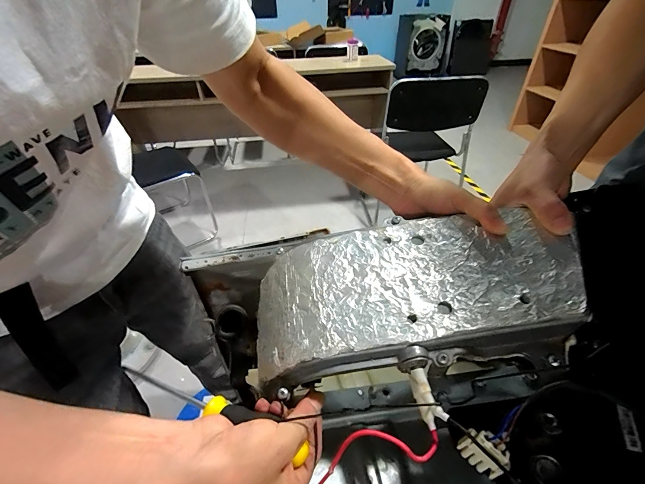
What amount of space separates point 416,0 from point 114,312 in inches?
109.59

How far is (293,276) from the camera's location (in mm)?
305

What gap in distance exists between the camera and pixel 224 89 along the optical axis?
1.118 feet

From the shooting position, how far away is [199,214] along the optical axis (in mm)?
1760

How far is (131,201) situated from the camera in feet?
1.502

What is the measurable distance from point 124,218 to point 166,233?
0.371ft

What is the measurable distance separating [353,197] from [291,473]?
1758 millimetres

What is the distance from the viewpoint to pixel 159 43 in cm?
24.0

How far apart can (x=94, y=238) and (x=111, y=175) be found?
0.286 feet

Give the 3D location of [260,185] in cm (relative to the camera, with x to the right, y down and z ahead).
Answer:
(-42.4, -38.6, 212.7)

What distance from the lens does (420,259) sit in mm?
285

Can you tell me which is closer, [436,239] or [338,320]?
[338,320]

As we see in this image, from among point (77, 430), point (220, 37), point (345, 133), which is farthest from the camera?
point (345, 133)

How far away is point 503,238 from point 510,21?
8.537 ft

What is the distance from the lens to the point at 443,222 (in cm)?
30.6

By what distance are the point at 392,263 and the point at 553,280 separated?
0.423 ft

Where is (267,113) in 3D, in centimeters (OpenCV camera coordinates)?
(-6.3, -14.8, 35.7)

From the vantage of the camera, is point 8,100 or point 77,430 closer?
point 8,100

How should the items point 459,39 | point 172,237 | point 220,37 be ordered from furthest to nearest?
point 459,39 → point 172,237 → point 220,37

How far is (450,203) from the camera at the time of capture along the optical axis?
1.038 ft

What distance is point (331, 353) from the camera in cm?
24.9

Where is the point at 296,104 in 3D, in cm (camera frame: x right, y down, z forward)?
(-2.9, -15.5, 34.9)

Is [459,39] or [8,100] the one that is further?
[459,39]
